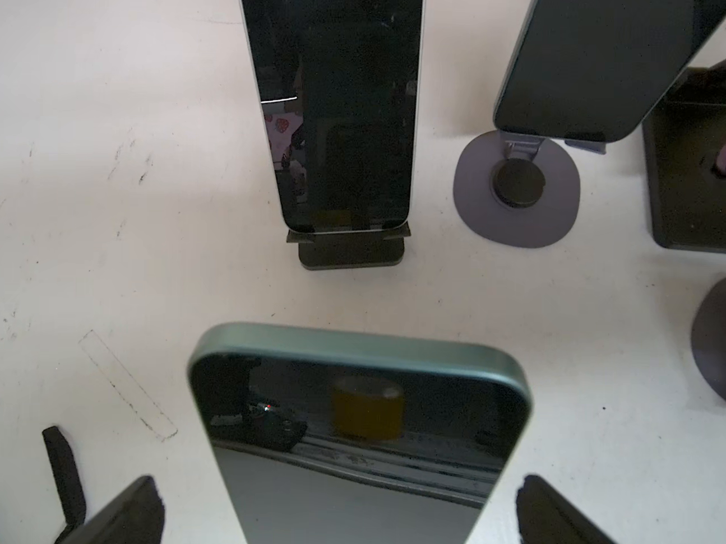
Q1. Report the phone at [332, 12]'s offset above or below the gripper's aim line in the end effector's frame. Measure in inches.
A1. up: 4.3

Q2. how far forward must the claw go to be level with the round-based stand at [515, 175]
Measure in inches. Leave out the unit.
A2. 7.7

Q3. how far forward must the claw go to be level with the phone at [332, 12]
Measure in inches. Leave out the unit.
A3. 4.4

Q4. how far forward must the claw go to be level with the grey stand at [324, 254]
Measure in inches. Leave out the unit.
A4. 6.6

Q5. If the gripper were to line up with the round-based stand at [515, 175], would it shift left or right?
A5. right

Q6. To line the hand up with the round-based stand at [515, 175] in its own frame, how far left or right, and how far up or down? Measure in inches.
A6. right: 4.8 and up: 1.3

